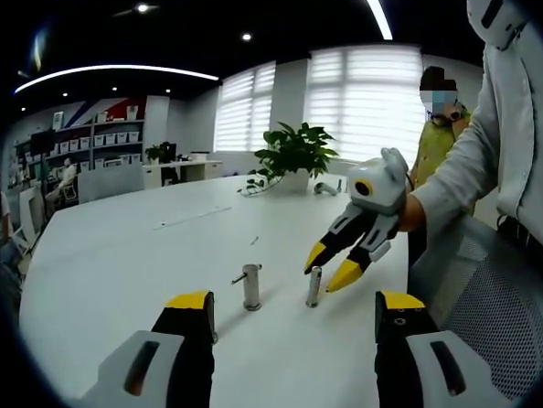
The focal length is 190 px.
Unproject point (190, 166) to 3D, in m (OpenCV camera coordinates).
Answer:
(-1.574, -0.713, 3.459)

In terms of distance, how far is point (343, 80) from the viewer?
215.9 centimetres

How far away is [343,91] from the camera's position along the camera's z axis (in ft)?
7.198

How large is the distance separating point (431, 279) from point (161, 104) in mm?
5947

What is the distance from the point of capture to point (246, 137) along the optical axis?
354.2 cm

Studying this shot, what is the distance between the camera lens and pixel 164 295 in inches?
9.29

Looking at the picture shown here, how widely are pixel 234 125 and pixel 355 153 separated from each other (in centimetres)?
253.5

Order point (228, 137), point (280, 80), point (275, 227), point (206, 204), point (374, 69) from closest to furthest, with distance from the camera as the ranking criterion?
point (275, 227) < point (206, 204) < point (374, 69) < point (280, 80) < point (228, 137)

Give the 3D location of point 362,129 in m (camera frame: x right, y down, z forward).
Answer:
(1.143, -0.972, 2.149)

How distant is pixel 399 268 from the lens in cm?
31.5

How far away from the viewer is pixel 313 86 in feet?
8.105

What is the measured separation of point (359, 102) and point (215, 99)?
335.0cm

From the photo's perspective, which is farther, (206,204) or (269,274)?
(206,204)

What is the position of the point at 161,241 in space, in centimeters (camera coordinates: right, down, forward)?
(-26.4, 8.5, 39.9)

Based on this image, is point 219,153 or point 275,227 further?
point 219,153

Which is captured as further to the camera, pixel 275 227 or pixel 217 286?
pixel 275 227

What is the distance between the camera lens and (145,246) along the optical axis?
364mm

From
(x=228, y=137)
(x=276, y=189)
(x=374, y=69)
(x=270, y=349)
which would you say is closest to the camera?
(x=270, y=349)

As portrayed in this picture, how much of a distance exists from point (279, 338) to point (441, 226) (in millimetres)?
300

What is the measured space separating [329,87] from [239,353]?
9.662 ft

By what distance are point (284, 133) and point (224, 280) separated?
0.804m

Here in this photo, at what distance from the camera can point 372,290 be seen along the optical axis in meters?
0.262

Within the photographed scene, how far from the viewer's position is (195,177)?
11.118ft
